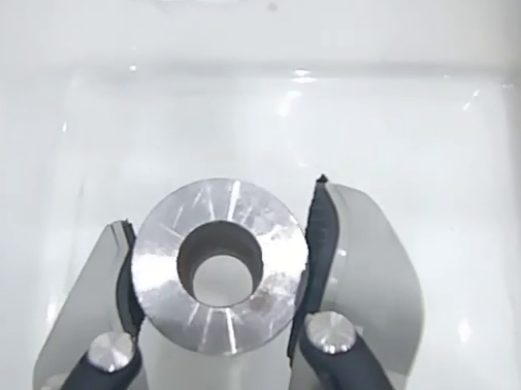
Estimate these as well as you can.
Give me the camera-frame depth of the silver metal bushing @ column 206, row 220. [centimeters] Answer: 10.9
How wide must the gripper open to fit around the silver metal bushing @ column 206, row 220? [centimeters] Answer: 3.7
